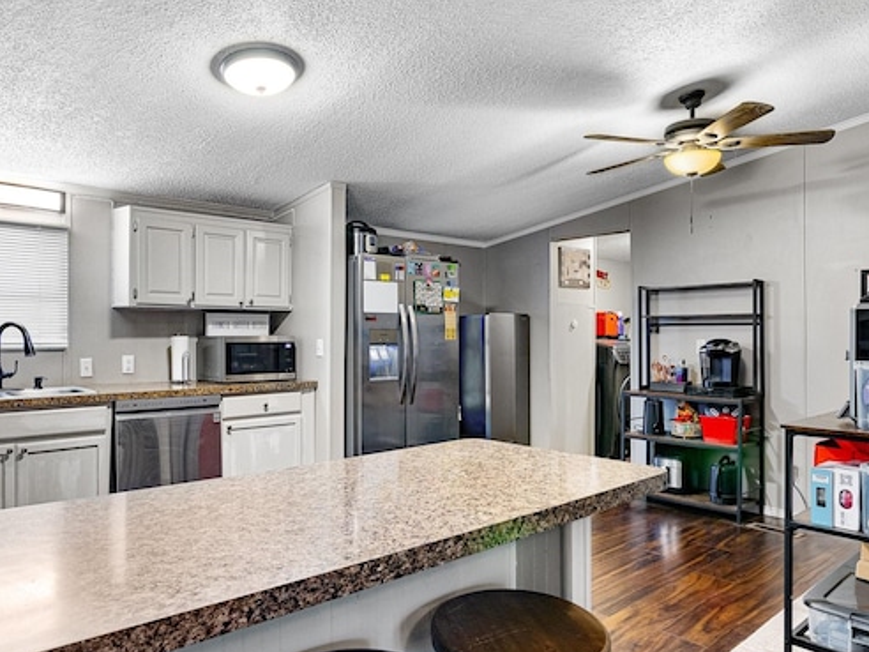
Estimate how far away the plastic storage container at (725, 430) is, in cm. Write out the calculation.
Opposite edges: (699, 427), (749, 429)
True size ≈ 36.3 cm
Size in pixels = sqrt((749 - 699)^2 + (429 - 427)^2) = 50 px
Focal length ≈ 620 px
Distance from the camera = focal length * true size / size in pixels = 620 * 36.3 / 50 = 450.1 cm
